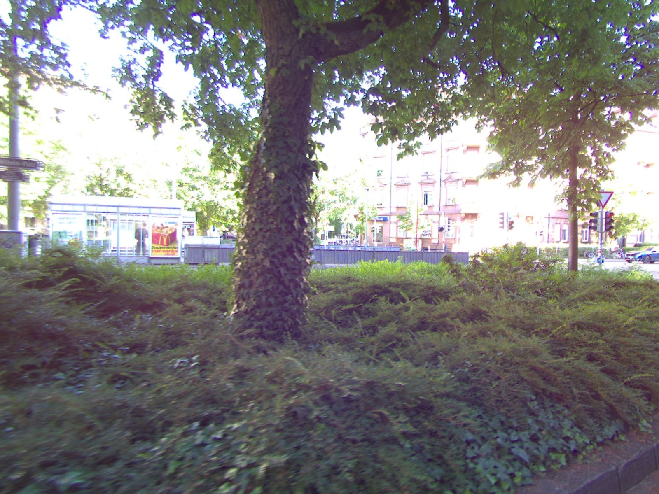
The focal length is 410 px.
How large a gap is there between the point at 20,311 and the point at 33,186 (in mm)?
36851

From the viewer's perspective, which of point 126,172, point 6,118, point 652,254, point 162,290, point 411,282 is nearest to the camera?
point 162,290

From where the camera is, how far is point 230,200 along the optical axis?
13.1 ft

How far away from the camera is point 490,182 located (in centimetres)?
4579

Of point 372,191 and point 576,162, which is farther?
point 372,191

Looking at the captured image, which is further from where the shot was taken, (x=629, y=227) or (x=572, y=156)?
(x=629, y=227)

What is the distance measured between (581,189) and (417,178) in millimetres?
39835

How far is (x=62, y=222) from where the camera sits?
17749 millimetres

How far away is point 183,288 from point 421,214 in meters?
45.7

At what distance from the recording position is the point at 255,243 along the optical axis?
3858mm

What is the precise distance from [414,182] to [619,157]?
26.3 metres

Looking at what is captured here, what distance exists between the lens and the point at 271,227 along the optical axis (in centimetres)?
391

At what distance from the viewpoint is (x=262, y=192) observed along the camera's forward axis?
12.8 feet

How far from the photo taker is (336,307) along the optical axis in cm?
508

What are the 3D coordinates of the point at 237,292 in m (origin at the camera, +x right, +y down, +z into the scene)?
(-0.87, 0.41, 3.86)

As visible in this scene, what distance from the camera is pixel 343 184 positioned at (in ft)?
122

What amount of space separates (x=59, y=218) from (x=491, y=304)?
18919 millimetres

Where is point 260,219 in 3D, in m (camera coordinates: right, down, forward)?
(-0.65, -0.25, 3.88)

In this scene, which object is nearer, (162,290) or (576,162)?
(162,290)

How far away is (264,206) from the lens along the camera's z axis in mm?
3883

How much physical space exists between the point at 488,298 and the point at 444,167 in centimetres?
4428

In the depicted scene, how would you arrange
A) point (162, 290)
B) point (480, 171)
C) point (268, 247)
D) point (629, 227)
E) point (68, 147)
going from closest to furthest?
point (268, 247)
point (162, 290)
point (480, 171)
point (68, 147)
point (629, 227)

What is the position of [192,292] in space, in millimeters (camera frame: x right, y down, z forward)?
(-1873, 604, 5596)
